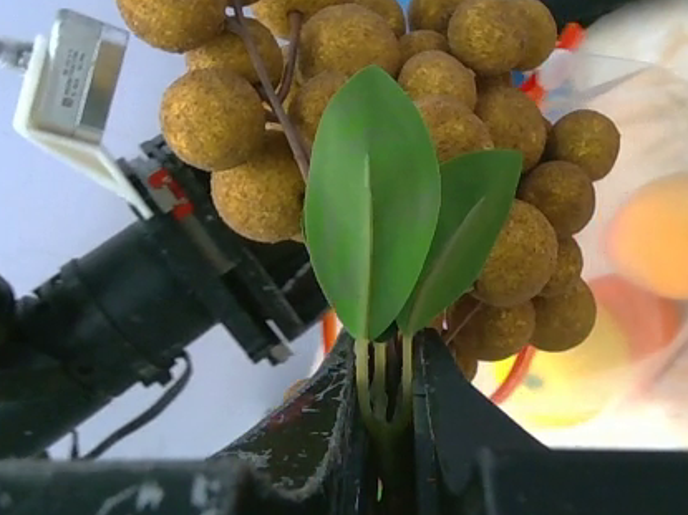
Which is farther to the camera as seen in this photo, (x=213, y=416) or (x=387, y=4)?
(x=213, y=416)

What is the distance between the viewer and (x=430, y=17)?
171 millimetres

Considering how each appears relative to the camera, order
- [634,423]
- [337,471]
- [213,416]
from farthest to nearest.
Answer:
[213,416], [634,423], [337,471]

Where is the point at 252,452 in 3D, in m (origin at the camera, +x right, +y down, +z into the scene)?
(-0.011, 0.024, 0.080)

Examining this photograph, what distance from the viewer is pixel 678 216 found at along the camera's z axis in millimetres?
441

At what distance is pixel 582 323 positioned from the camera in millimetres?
160

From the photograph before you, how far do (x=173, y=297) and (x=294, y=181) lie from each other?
142 mm

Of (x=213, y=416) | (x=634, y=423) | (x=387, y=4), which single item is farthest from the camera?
(x=213, y=416)

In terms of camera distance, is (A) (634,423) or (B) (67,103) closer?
(B) (67,103)

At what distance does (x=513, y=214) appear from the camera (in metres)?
0.143

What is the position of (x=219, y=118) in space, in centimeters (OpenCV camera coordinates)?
(-2.6, -2.9, 13.8)

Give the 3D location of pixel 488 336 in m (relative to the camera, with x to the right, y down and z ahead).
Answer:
(0.035, 0.019, 0.153)

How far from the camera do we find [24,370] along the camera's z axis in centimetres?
25.8

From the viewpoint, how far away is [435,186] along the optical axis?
123 millimetres

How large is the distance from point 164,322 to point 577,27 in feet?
1.567

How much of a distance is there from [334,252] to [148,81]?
2.167ft

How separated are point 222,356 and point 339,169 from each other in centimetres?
76.1

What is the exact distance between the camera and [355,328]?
124mm

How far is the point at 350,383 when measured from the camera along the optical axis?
0.108 metres

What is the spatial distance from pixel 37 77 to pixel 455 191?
0.168 meters

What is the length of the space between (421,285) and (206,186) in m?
0.157

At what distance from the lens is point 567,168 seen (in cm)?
15.5

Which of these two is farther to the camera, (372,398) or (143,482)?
(372,398)
